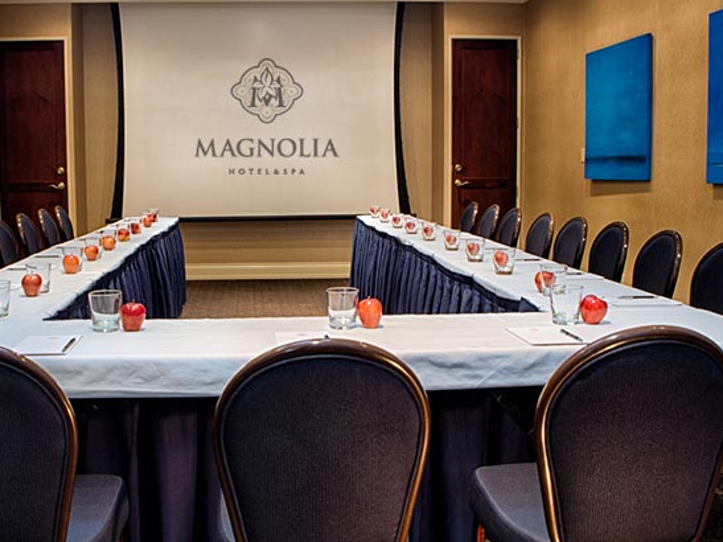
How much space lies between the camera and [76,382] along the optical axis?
204cm

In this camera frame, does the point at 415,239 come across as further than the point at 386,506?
Yes

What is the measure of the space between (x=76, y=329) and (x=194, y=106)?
6.52 m

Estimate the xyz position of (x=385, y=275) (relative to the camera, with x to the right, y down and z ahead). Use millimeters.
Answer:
(173, 33, 6131)

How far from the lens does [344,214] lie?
897 cm

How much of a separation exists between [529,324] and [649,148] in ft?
13.4

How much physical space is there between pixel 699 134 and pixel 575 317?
136 inches

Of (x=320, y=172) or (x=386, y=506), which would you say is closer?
(x=386, y=506)

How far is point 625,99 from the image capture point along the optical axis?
6.45m

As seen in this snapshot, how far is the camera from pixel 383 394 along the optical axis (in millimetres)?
1515

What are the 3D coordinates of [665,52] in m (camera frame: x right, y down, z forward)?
(2.16, -1.57, 5.91)

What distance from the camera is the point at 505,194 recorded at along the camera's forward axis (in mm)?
8998

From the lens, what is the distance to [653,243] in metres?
3.98

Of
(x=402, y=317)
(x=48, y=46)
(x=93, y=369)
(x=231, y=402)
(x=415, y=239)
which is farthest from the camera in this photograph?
(x=48, y=46)

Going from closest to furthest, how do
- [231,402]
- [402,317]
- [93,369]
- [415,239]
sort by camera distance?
[231,402] → [93,369] → [402,317] → [415,239]

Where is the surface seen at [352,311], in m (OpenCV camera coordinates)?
(-0.03, 0.12, 2.48)

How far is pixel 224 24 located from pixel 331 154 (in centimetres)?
182

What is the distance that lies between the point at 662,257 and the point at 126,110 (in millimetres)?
6253

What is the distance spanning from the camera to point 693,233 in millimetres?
5636

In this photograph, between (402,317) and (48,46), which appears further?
(48,46)

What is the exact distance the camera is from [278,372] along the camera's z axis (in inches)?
57.4

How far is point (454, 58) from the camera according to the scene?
8714 millimetres

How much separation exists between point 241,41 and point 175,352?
700 centimetres
